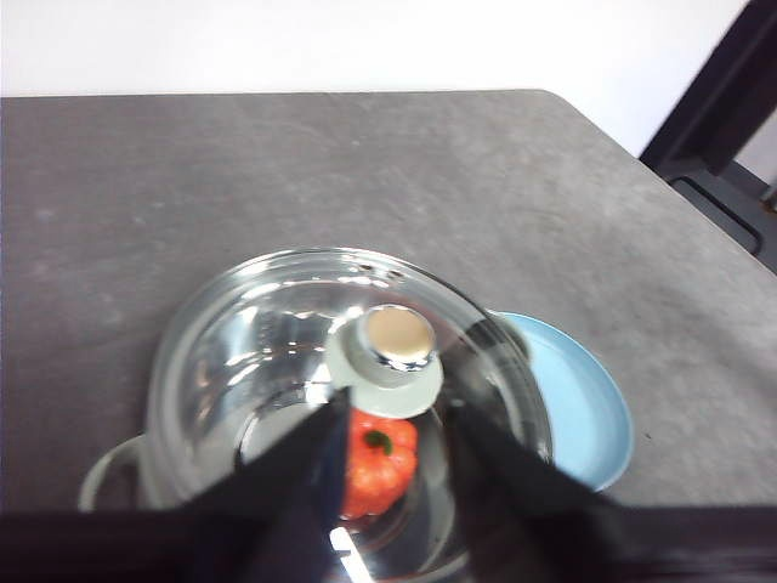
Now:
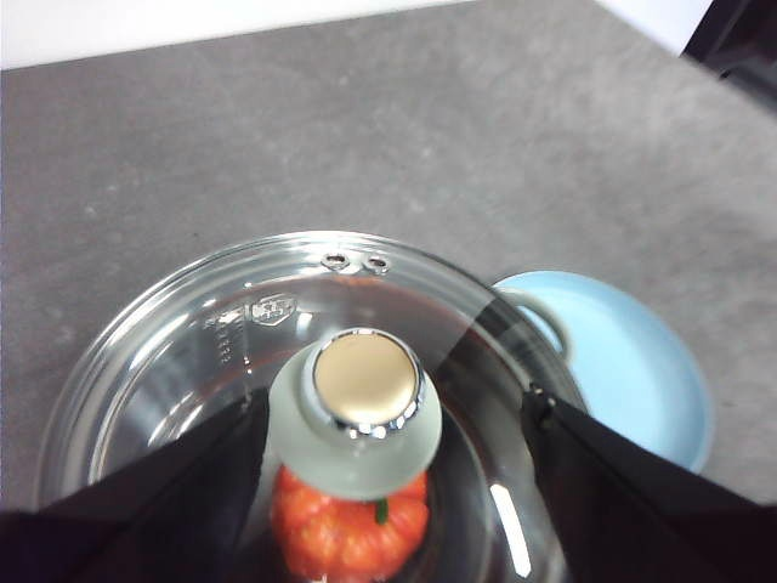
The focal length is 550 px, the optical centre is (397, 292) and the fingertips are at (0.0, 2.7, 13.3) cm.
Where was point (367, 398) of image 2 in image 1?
[398, 348]
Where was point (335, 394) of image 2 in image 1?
[379, 341]
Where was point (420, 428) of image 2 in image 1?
[426, 380]
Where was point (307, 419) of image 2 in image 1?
[352, 361]
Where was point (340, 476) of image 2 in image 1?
[371, 402]
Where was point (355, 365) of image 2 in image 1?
[393, 326]
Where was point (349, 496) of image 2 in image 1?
[377, 414]
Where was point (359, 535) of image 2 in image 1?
[368, 468]
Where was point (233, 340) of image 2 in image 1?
[271, 326]
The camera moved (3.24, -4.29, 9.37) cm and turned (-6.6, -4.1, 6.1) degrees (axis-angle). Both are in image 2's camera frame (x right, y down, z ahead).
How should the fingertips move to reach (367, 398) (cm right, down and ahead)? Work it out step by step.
Same point in image 1: (398, 348)
Lens distortion: small
With the camera's turn undone = (398, 348) rotated by (6.6, 4.1, -6.1) degrees = (440, 282)
Disparity in y = 282 - 398 = -116 px
Pixels from centre = 282 - 292 = -10 px
Depth = (focal length × move down - pixels from centre × move ahead) / disparity = (550 × (-4.29) - (-10) × 9.37) / (-116) = (-2359.5 - (-93.7)) / (-116) = -2265.8 / (-116) = 19.5 cm
Right of the camera = (x - centre x) × depth / focal length = (367 - 397) × 19.5 / 550 = -1.1 cm
Down from the camera = (y - centre y) × depth / focal length = (398 - 292) × 19.5 / 550 = 3.8 cm
From the fingertips = (right, down, depth) - fingertips = (-1.1, 3.8, 19.5) - (0.0, 2.7, 13.3) = (-1.1, 1.1, 6.2) cm
Between the fingers? no
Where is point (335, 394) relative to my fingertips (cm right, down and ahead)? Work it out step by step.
Same point in image 1: (379, 341)
Lens distortion: small
With the camera's turn undone = (379, 341) rotated by (6.6, 4.1, -6.1) degrees = (420, 277)
Disparity in y = 277 - 394 = -117 px
Pixels from centre = 277 - 292 = -15 px
Depth = (focal length × move down - pixels from centre × move ahead) / disparity = (550 × (-4.29) - (-15) × 9.37) / (-117) = (-2359.5 - (-140.55)) / (-117) = -2218.95 / (-117) = 19.0 cm
Right of the camera = (x - centre x) × depth / focal length = (335 - 397) × 19.0 / 550 = -2.1 cm
Down from the camera = (y - centre y) × depth / focal length = (394 - 292) × 19.0 / 550 = 3.5 cm
From the fingertips = (right, down, depth) - fingertips = (-2.1, 3.5, 19.0) - (0.0, 2.7, 13.3) = (-2.1, 0.8, 5.7) cm
Between the fingers? no
